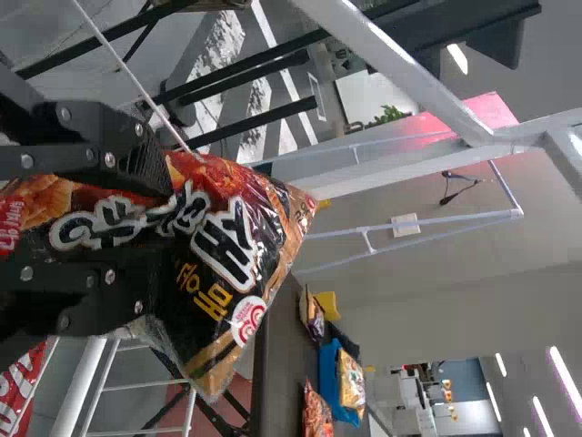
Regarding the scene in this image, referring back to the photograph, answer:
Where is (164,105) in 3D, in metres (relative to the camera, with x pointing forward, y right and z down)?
(2.096, -0.769, -0.655)

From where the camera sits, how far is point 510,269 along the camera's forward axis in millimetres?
1320

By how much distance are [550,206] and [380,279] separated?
0.726 meters

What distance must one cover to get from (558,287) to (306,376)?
0.993 metres

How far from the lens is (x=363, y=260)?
5.215 ft

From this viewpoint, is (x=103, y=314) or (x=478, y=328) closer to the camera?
(x=103, y=314)

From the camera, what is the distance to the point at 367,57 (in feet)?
0.671

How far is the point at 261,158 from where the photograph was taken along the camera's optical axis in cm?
353.5

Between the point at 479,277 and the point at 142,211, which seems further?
the point at 479,277

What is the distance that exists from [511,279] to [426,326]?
0.441 metres

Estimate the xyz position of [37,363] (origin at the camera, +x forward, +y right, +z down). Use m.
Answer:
(0.236, -0.171, 0.098)

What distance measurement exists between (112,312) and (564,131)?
0.278 m

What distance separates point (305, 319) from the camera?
1227 millimetres

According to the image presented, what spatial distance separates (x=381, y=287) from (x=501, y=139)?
1.329 metres

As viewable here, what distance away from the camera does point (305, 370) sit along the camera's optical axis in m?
1.150

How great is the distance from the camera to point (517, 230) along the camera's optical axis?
1.395 meters

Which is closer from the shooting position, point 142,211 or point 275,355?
point 142,211

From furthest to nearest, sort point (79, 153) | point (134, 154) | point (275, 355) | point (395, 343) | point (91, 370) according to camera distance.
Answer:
1. point (395, 343)
2. point (275, 355)
3. point (91, 370)
4. point (134, 154)
5. point (79, 153)

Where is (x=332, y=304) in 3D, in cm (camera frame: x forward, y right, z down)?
(153.6, 15.9, 37.8)

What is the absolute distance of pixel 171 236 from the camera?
16.2cm

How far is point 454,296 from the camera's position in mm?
1438

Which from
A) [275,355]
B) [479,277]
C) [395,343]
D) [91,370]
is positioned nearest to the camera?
[91,370]

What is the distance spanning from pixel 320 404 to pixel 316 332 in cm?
24.7
